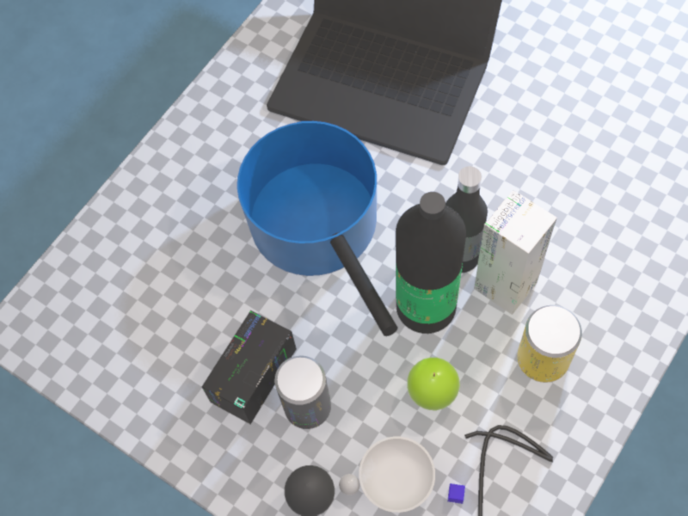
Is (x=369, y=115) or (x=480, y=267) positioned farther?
(x=369, y=115)

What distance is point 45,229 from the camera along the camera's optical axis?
2227 mm

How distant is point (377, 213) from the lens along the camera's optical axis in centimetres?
152.1

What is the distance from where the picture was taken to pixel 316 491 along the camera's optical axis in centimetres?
127.9

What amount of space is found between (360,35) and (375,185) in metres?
0.36

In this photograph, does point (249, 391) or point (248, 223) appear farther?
point (248, 223)

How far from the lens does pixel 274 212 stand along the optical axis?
1.52m

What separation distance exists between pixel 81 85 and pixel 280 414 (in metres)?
1.30

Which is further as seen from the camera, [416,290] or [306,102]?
[306,102]

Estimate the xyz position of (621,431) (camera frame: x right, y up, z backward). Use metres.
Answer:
(0.377, -0.235, -1.357)

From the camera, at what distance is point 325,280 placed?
1.48m

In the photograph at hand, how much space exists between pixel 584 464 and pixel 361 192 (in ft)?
1.70

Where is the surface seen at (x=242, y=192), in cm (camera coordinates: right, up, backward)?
(-14.7, 9.5, -144.5)

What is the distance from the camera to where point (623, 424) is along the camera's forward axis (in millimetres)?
1361

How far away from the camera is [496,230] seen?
4.165 feet

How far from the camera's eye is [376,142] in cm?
156.4

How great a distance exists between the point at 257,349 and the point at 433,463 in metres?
0.28
